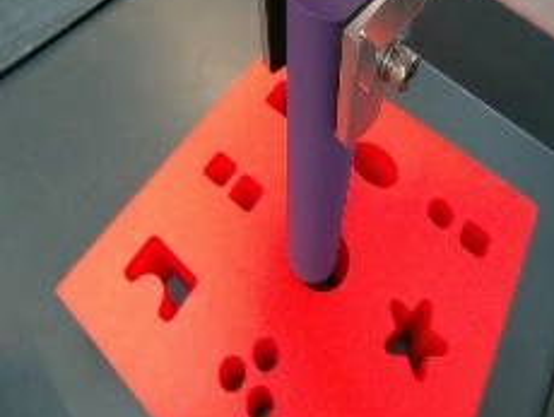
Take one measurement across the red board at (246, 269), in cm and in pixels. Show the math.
Actual size ≈ 24.7 cm
Opposite edges: (111, 226), (494, 349)
Apparent size = sqrt((494 - 111)^2 + (349 - 226)^2) = 402 px
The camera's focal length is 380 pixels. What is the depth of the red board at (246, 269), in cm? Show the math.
Depth = focal length * actual size / apparent size = 380 * 24.7 / 402 = 23.3 cm
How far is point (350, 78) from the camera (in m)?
0.122
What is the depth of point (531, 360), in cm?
26.7
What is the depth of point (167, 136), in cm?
34.4
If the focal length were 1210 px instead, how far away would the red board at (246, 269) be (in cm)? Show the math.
Depth = focal length * actual size / apparent size = 1210 * 24.7 / 402 = 74.3 cm
